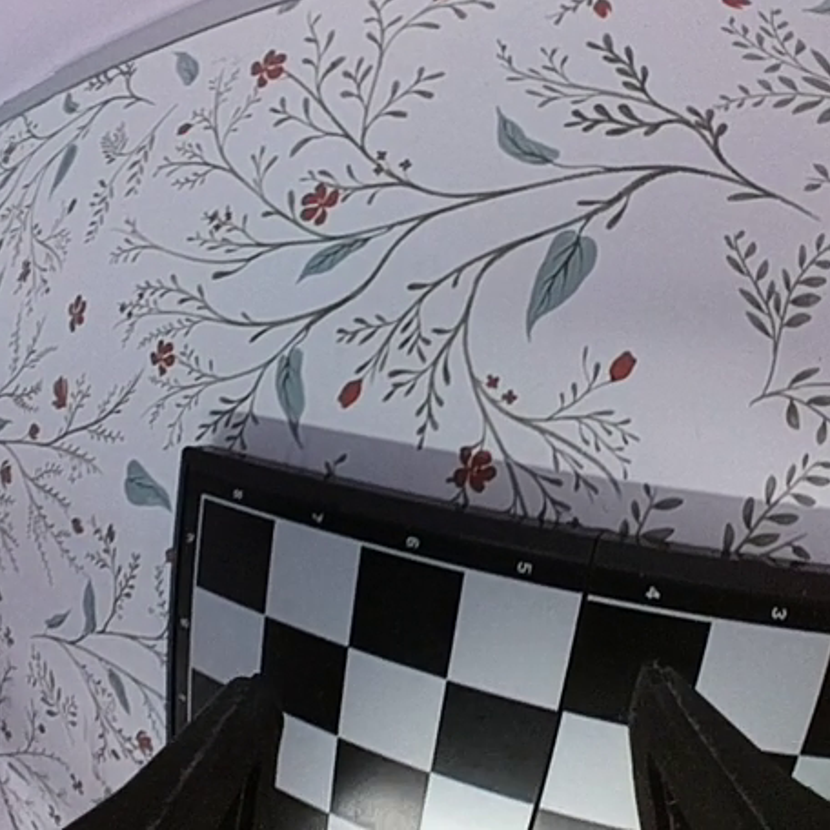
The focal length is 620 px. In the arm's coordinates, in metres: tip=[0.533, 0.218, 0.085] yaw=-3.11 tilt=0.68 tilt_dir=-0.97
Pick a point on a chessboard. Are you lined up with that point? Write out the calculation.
Chessboard: pixel (454, 656)
Where the gripper would land if lowered straight down: (544, 621)
Error right in the image ≈ -0.025 m
Error up in the image ≈ -0.011 m
Image right, in the arm's axes = (cos(yaw), sin(yaw)) = (cos(-3.11), sin(-3.11)) = (-1.000, -0.032)
Image up, in the arm's axes = (-sin(yaw), cos(yaw)) = (0.032, -1.000)
Move = error right × image right + error up × image up = -0.025 × (-1.000, -0.032) + (-0.011) × (0.032, -1.000) = (0.025, 0.012) m
New position = tip + move = (0.533, 0.218) + (0.025, 0.012) = (0.558, 0.230) m
Length of the move = √(0.025² + 0.012²) = 0.028 m
Lined up (within 0.02 m)? 0.028 ≥ 0.02, so no
